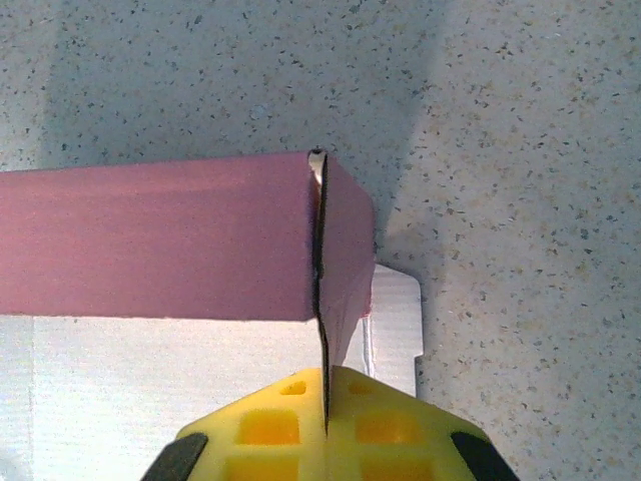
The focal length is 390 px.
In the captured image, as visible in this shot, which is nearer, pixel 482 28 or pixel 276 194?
pixel 276 194

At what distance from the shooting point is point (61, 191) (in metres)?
0.070

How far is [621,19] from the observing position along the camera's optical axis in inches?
6.88

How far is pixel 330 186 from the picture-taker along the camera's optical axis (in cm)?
6.6

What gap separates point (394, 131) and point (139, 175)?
0.147m

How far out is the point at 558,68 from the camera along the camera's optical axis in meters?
0.179

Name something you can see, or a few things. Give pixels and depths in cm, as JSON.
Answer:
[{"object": "pink wall", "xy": [150, 241], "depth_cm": 6.5}]

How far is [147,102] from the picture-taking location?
0.215m

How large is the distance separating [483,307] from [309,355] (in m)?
0.085

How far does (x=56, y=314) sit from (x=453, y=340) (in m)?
0.160

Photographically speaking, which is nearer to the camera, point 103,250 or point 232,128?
point 103,250

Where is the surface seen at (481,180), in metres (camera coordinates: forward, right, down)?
(0.182, 0.074, -0.030)

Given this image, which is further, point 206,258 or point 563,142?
point 563,142

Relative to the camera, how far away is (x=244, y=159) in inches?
2.52

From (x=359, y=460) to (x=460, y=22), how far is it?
7.87 inches

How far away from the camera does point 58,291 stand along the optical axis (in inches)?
2.65

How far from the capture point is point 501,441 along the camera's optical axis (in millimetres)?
175

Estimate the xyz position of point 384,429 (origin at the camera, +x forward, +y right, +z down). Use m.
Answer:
(0.072, 0.011, 0.034)
